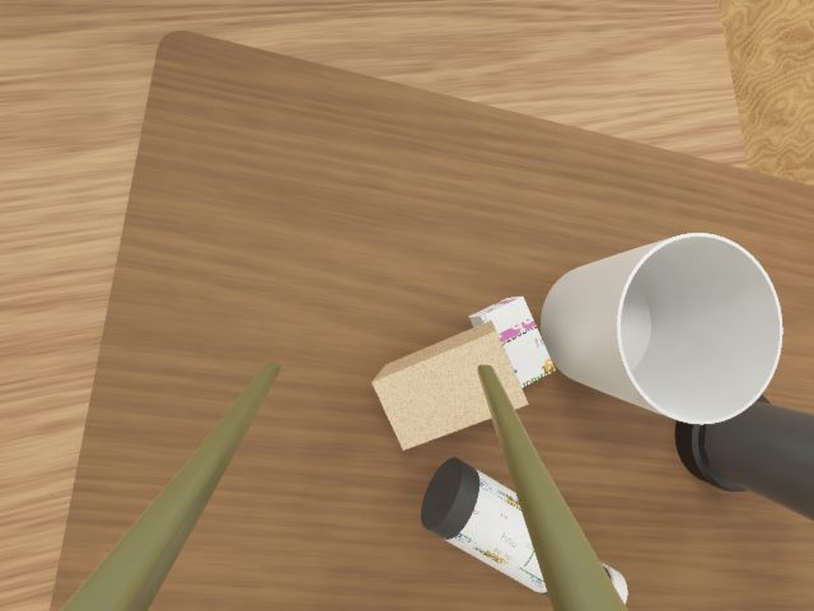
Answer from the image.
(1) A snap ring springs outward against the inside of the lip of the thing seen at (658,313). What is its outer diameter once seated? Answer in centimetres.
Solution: 11
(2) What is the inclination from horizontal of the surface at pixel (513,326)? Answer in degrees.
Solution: 0
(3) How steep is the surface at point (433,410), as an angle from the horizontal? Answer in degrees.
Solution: 20
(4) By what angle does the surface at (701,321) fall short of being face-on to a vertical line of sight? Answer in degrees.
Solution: 86
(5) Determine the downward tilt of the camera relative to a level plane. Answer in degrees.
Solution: 81
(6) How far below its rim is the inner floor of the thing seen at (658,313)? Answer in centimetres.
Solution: 10
